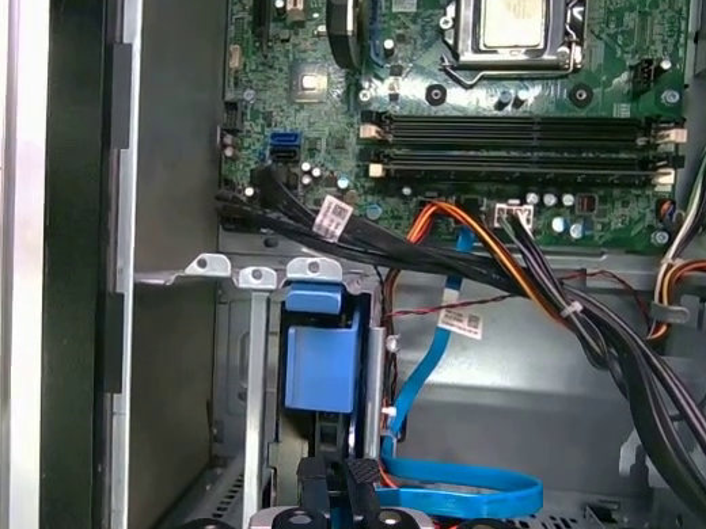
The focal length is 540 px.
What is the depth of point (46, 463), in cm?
16.8
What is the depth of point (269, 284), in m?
0.171
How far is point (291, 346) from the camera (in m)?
0.171
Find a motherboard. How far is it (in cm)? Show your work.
Location: (496, 79)
Edge pixels: (226, 75), (683, 99)
Size in the image = √((683 - 226)² + (99 - 75)²) = 458 px
True size ≈ 24.6 cm
Distance from the camera = focal length × true size / size in the image = 540 × 24.6 / 458 = 29.0 cm
